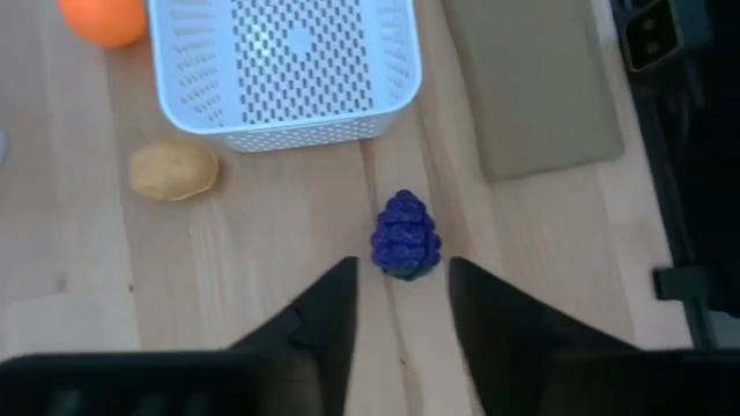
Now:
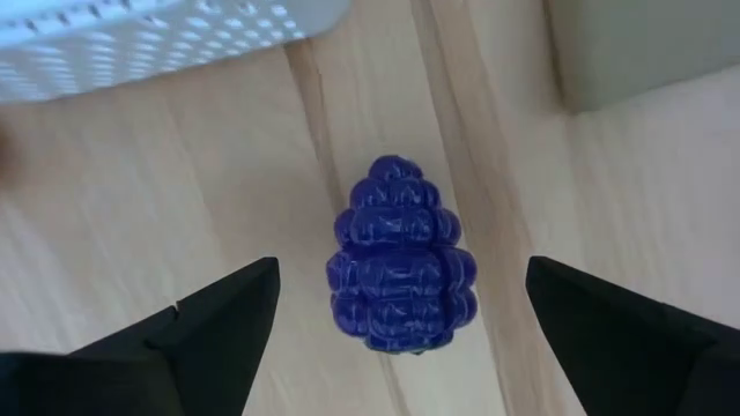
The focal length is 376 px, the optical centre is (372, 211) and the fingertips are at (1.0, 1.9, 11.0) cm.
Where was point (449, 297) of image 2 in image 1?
[427, 246]
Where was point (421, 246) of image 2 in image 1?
[416, 224]
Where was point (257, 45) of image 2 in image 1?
[350, 138]
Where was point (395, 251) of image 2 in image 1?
[405, 225]
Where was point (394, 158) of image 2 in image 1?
[407, 191]
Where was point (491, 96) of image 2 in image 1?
[453, 173]
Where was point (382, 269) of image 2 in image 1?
[399, 231]
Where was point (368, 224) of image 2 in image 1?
[394, 213]
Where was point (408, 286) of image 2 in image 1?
[410, 238]
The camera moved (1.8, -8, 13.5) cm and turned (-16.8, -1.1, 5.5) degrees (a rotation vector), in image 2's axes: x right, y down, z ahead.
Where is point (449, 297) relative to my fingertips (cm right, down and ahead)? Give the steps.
Match in image 1: (427, 246)
Lens distortion: small
Corrected for the turn = (427, 246) rotated by (16.8, 1.1, -5.5) degrees = (433, 129)
Disparity in y = 129 - 297 = -168 px
Pixels from centre = 129 - 211 = -82 px
Depth = (focal length × move down - pixels from centre × move ahead) / disparity = (376 × (-8) - (-82) × 13.5) / (-168) = (-3008 - (-1107)) / (-168) = -1901 / (-168) = 11.3 cm
Right of the camera = (x - centre x) × depth / focal length = (449 - 372) × 11.3 / 376 = 2.3 cm
Down from the camera = (y - centre y) × depth / focal length = (297 - 211) × 11.3 / 376 = 2.6 cm
From the fingertips = (right, down, depth) - fingertips = (2.3, 2.6, 11.3) - (1.0, 1.9, 11.0) = (1.3, 0.7, 0.3) cm
Between the fingers? yes
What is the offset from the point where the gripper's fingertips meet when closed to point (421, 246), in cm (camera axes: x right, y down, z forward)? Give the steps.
Match in image 1: (416, 224)
Lens distortion: small
Corrected for the turn = (416, 224) rotated by (16.8, 1.1, -5.5) degrees = (421, 107)
Disparity in y = 107 - 246 = -139 px
Pixels from centre = 107 - 211 = -104 px
Depth = (focal length × move down - pixels from centre × move ahead) / disparity = (376 × (-8) - (-104) × 13.5) / (-139) = (-3008 - (-1404)) / (-139) = -1604 / (-139) = 11.5 cm
Right of the camera = (x - centre x) × depth / focal length = (421 - 372) × 11.5 / 376 = 1.5 cm
Down from the camera = (y - centre y) × depth / focal length = (246 - 211) × 11.5 / 376 = 1.1 cm
From the fingertips = (right, down, depth) - fingertips = (1.5, 1.1, 11.5) - (1.0, 1.9, 11.0) = (0.5, -0.8, 0.5) cm
Between the fingers? maybe
